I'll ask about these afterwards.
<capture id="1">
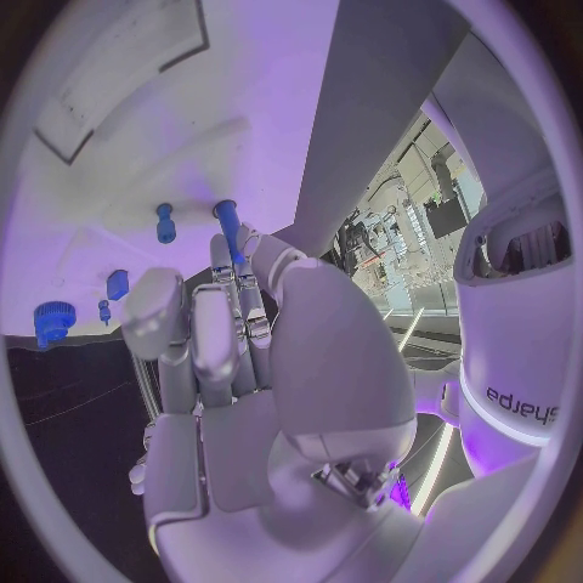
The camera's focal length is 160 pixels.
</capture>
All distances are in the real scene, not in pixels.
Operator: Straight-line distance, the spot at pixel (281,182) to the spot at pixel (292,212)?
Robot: Around 6.9 cm.
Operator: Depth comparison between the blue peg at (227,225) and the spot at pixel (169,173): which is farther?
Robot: The blue peg at (227,225).
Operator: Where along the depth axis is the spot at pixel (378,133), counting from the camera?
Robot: Around 13.4 cm.
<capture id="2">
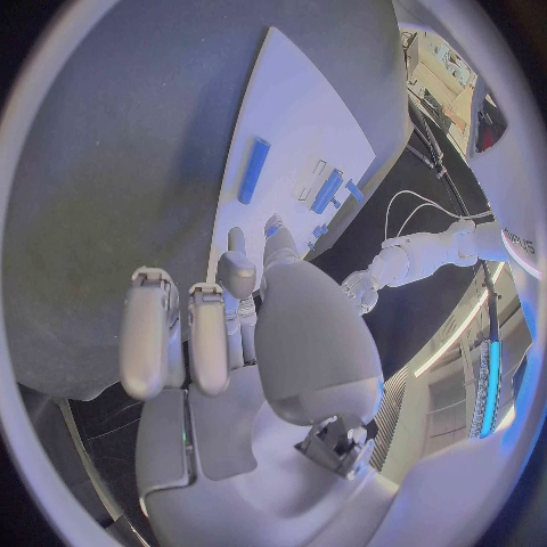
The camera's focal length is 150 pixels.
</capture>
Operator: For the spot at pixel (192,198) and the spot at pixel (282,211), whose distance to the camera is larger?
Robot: The spot at pixel (282,211).
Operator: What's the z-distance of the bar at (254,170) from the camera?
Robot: Around 11.9 cm.
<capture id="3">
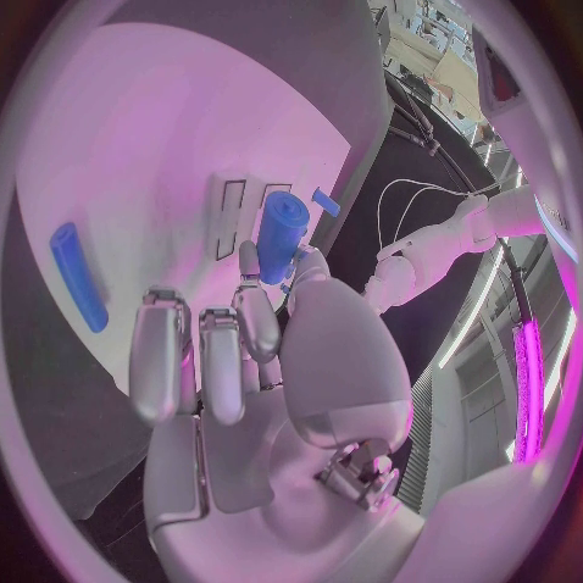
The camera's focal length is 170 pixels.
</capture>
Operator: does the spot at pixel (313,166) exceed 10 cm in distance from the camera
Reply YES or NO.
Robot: YES.
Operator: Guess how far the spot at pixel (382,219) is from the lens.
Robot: Around 65.9 cm.
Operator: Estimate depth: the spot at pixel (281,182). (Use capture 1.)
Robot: Around 15.0 cm.
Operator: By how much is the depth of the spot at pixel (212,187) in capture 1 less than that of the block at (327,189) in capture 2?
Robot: 10.0 cm.
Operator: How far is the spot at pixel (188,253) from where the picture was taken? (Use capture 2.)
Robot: Around 16.2 cm.
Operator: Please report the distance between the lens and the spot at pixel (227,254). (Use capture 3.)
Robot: Around 13.6 cm.
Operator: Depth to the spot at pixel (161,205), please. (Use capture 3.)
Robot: Around 7.2 cm.
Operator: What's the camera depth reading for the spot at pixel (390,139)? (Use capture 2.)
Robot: Around 28.5 cm.
